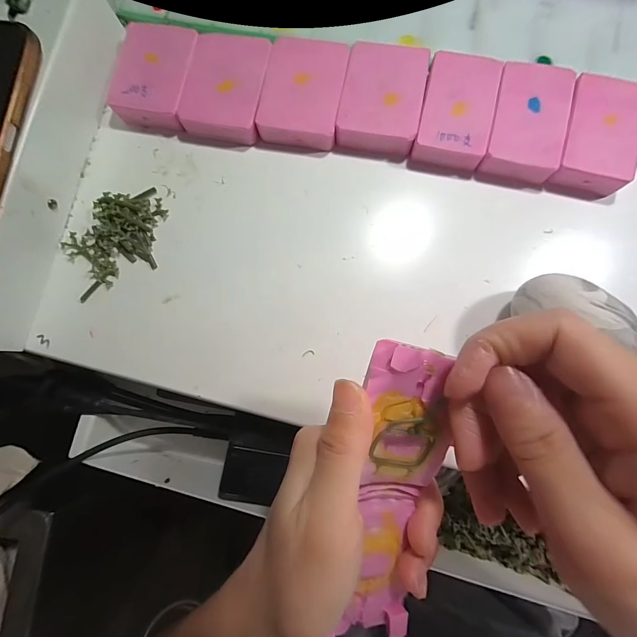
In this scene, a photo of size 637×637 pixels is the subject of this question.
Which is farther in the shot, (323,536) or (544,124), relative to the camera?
(544,124)

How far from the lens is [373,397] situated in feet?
0.436

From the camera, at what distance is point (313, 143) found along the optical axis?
225mm

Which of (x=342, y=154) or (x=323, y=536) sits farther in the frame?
(x=342, y=154)

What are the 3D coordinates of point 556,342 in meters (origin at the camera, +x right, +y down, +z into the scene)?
(0.071, 0.007, 0.098)

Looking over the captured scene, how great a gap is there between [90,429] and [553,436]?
1.012ft

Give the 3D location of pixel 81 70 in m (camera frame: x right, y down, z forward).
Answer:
(-0.164, -0.171, 0.225)

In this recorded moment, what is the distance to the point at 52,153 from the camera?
0.218 meters

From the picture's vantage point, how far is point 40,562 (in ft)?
0.912

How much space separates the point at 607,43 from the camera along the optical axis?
22.2 centimetres

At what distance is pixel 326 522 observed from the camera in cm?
11.6

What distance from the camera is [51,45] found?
206mm

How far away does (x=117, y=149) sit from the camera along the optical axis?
244 millimetres

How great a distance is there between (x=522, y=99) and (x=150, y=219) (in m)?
0.260

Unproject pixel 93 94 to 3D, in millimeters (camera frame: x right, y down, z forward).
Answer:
(-165, -164, 239)

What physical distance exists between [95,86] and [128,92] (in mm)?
34

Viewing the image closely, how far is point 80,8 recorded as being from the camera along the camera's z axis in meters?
0.214

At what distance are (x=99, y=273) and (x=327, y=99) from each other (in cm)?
19.7

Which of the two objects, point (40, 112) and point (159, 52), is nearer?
point (40, 112)

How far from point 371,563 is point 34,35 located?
0.348 metres

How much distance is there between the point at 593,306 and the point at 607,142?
0.384 ft

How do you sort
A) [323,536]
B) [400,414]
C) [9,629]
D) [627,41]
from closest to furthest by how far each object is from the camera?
[323,536]
[400,414]
[627,41]
[9,629]

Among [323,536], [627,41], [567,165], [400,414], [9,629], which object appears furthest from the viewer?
[9,629]
